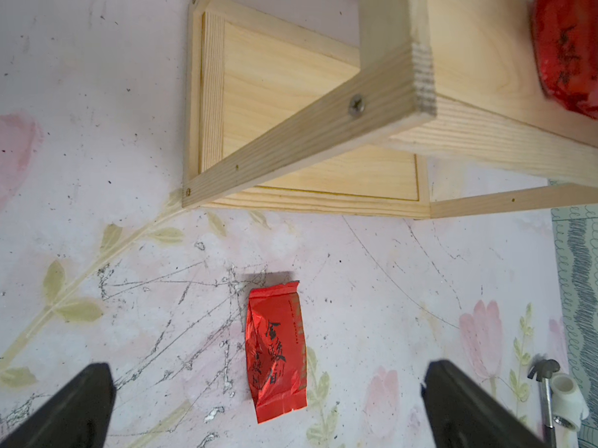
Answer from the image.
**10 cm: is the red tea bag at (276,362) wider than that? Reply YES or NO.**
NO

